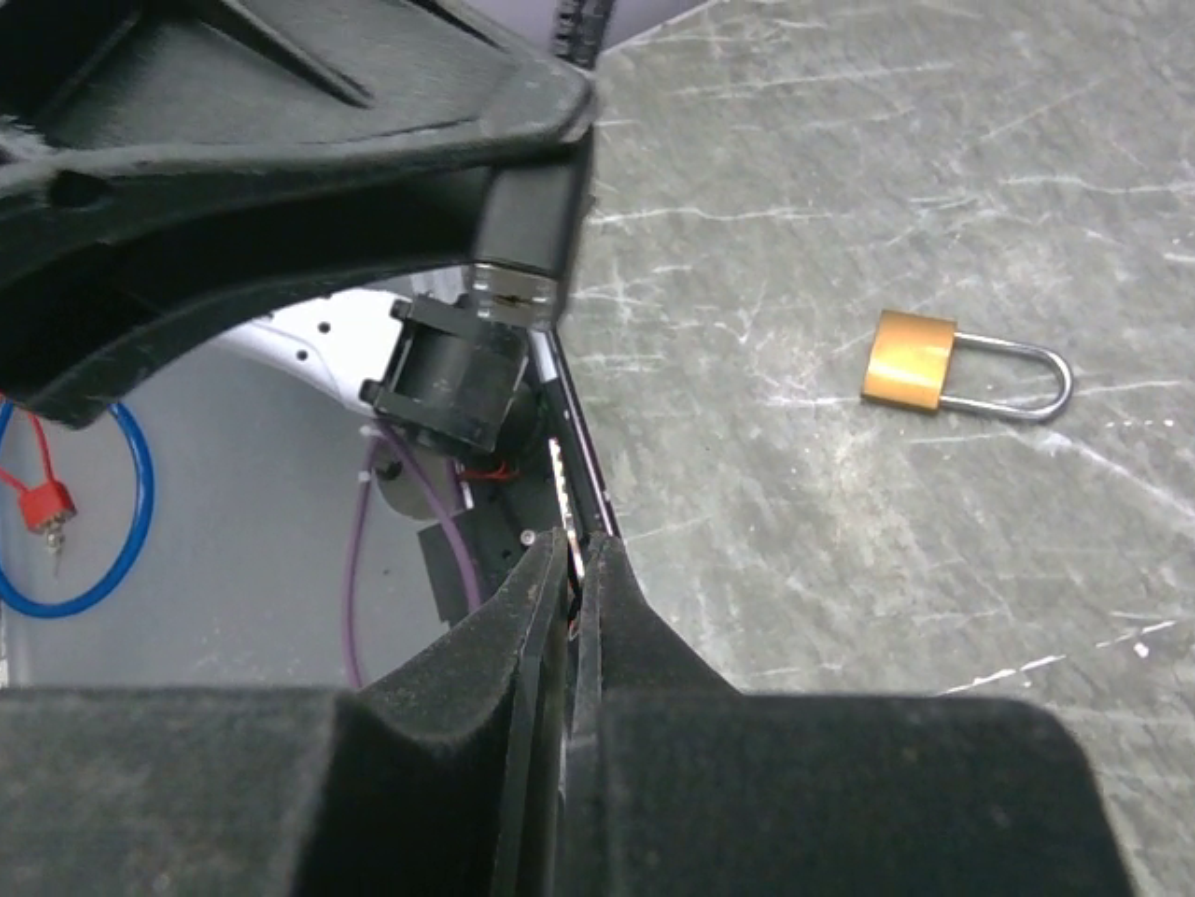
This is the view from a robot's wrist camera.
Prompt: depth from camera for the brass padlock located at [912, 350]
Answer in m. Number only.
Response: 0.485

